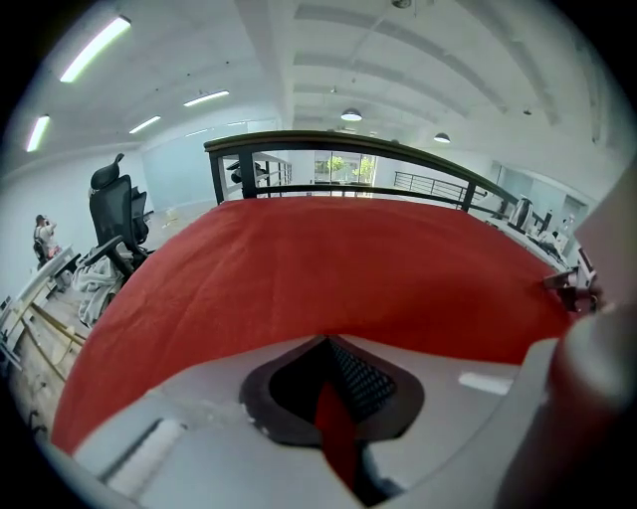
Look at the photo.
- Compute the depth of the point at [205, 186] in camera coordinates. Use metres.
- That's 4.07 m.
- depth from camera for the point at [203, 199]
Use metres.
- About 4.29 m.
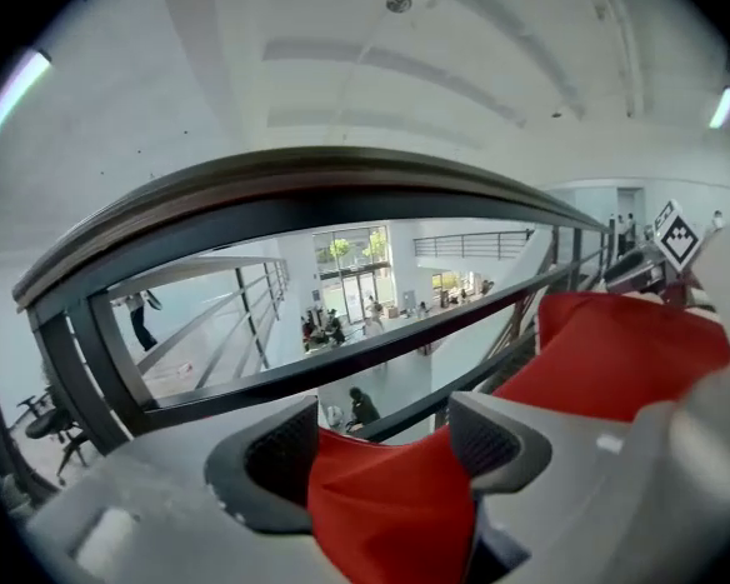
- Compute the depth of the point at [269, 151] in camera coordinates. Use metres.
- That's 0.12 m.
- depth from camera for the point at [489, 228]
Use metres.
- About 5.16 m.
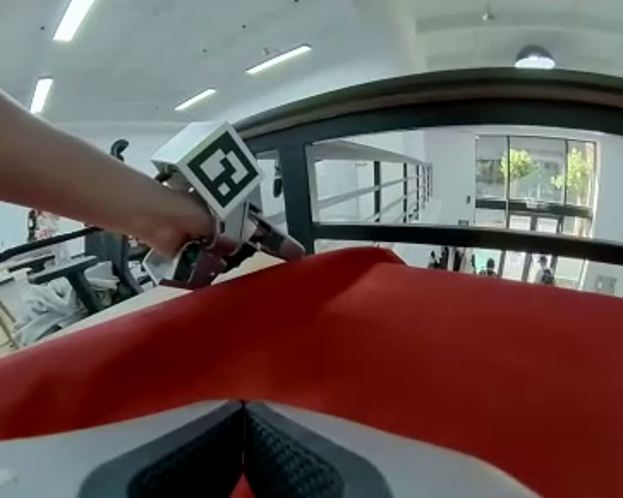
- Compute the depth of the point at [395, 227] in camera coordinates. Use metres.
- That's 0.48 m.
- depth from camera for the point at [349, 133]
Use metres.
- About 0.43 m.
